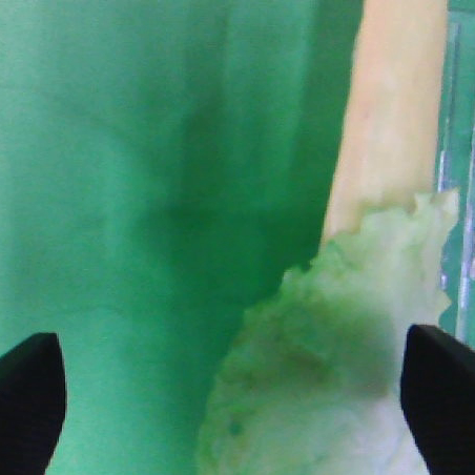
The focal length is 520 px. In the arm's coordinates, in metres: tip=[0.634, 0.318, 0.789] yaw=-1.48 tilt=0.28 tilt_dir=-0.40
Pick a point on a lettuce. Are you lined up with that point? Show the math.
Lettuce: at (304, 426)
Spot straight below the gripper: (230, 365)
Error right in the picture ≈ 0.018 m
Error up in the picture ≈ -0.014 m
Picture right, in the arm's axes = (cos(yaw), sin(yaw)) = (cos(-1.48), sin(-1.48)) = (0.091, -0.996)
Picture up, in the arm's axes = (-sin(yaw), cos(yaw)) = (0.996, 0.091)
Move = error right × picture right + error up × picture up = 0.018 × (0.091, -0.996) + (-0.014) × (0.996, 0.091) = (-0.012, -0.019) m
New position = tip + move = (0.634, 0.318) + (-0.012, -0.019) = (0.622, 0.299) m
Length of the move = √((-0.012)² + (-0.019)²) = 0.022 m
Lined up (within 0.02 m)? 0.022 ≥ 0.02, so no
